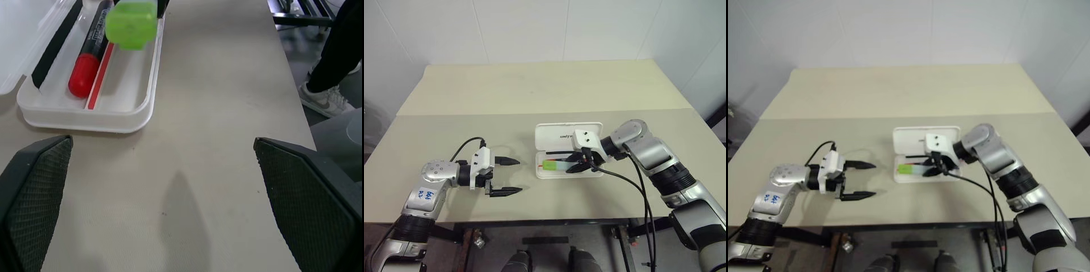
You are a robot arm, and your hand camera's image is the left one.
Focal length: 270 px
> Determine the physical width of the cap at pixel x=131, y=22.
About 2.8 cm.
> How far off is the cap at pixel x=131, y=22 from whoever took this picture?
About 14.3 cm from the camera.
